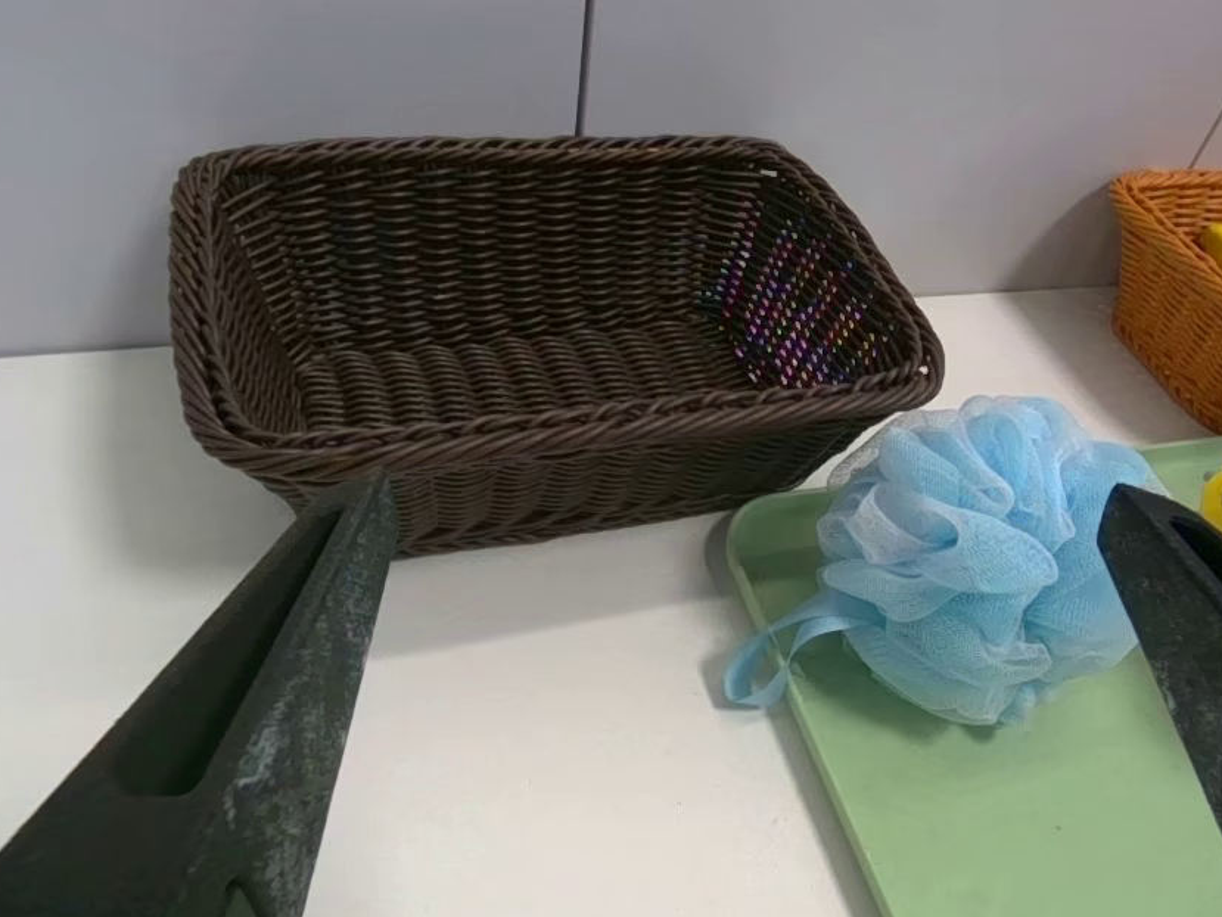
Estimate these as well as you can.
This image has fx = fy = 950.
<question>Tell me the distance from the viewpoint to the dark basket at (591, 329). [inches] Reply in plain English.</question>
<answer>In this image, the depth of the dark basket at (591, 329) is roughly 20 inches.</answer>
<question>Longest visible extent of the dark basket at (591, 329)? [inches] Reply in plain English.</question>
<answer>The length of the dark basket at (591, 329) is about 12 inches.</answer>
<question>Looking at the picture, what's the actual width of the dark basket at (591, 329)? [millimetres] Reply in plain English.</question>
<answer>The real width of the dark basket at (591, 329) is roughly 191 millimetres.</answer>
